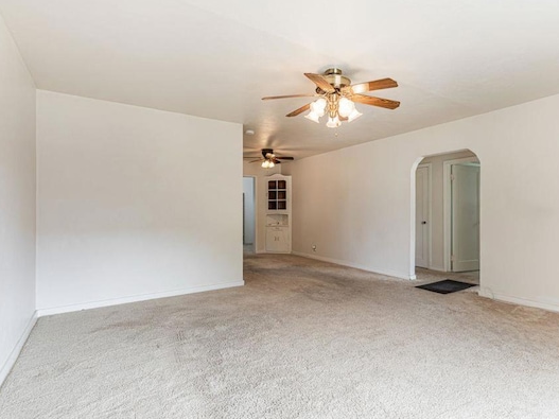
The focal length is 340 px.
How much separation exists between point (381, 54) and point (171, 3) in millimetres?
1512

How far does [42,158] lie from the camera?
3623 mm

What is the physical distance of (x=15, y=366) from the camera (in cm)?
243

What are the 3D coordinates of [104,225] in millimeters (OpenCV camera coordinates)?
(-1950, 180, 3914)

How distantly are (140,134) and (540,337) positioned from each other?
4534 mm

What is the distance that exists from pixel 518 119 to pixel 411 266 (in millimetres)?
2471

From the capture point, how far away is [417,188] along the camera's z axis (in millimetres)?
6329

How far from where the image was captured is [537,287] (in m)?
3.50

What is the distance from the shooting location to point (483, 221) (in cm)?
404

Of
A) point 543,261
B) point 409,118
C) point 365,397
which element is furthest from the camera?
point 409,118

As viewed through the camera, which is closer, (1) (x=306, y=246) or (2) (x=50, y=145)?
(2) (x=50, y=145)

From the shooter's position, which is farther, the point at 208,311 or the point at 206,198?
the point at 206,198

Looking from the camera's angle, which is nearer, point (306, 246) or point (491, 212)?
point (491, 212)

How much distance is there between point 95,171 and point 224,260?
1876 millimetres

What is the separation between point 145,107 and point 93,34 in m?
1.72

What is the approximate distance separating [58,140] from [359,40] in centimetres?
320

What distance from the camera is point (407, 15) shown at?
204cm

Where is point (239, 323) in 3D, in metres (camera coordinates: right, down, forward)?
(-0.38, 1.08, 3.22)

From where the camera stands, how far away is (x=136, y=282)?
4.09 meters

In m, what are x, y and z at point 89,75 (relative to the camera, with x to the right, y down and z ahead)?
(-1.70, -1.21, 3.18)

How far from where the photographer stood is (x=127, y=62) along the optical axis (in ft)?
9.31

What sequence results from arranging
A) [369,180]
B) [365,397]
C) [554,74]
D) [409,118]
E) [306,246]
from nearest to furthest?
[365,397] → [554,74] → [409,118] → [369,180] → [306,246]

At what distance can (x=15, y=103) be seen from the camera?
2.70 metres
